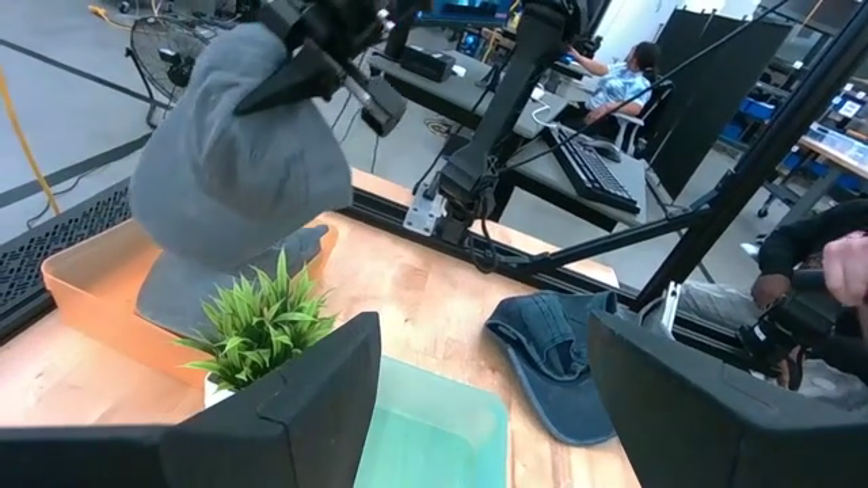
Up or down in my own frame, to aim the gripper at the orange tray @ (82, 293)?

down

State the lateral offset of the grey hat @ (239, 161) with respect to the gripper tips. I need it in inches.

left 6.4

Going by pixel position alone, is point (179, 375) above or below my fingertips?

below

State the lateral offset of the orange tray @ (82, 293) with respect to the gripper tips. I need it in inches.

left 12.6

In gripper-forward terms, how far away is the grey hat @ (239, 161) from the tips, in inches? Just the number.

9.4

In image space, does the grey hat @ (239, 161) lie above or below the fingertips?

above

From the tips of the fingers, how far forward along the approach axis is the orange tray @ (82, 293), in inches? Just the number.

9.6

